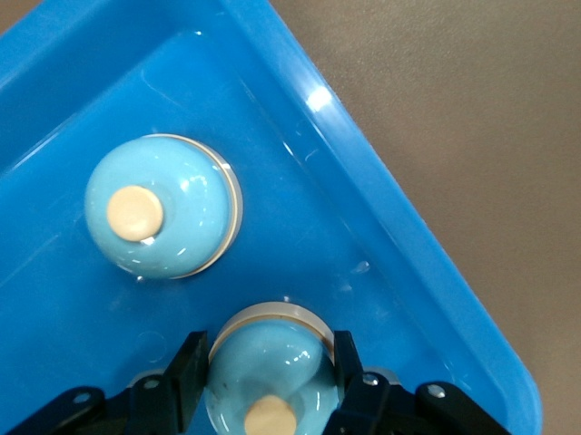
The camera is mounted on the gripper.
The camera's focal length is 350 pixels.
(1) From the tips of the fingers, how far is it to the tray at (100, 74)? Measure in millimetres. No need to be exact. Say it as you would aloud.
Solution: One hundred forty-three millimetres
